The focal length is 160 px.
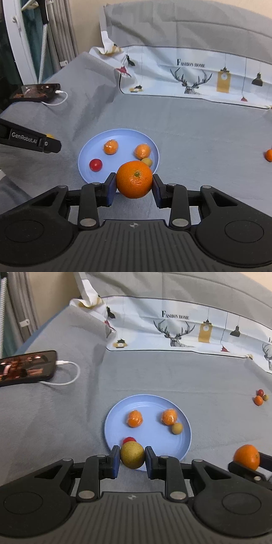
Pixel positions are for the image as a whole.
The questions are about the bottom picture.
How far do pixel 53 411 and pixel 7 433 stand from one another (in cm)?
9.2

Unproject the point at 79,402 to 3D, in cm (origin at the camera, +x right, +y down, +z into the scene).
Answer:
(-12.0, -1.3, 31.7)

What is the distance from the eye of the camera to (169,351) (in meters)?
0.583

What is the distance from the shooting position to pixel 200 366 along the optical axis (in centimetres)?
54.8

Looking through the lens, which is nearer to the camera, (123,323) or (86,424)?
(86,424)

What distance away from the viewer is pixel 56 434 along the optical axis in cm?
23.3

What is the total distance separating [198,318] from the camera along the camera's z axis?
1.898 feet

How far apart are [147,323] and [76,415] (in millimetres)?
520

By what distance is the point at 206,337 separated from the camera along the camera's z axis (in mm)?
643

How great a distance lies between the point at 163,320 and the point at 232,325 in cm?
34.6

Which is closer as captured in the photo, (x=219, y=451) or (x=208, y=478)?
(x=208, y=478)

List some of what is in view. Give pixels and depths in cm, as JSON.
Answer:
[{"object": "grey cloth", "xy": [33, 423], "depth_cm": 20.2}, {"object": "small yellow-green fruit", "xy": [177, 428], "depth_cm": 35.7}, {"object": "yellow-green round fruit", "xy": [132, 455], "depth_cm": 12.9}, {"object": "blue plate", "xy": [187, 439], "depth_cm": 34.6}]

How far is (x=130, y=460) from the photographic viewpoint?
5.04 inches

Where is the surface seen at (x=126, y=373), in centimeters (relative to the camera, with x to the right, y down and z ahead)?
(-3.1, -11.1, 49.1)

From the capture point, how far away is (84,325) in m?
0.380

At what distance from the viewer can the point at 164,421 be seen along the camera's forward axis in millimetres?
369

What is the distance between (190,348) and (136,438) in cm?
46.1
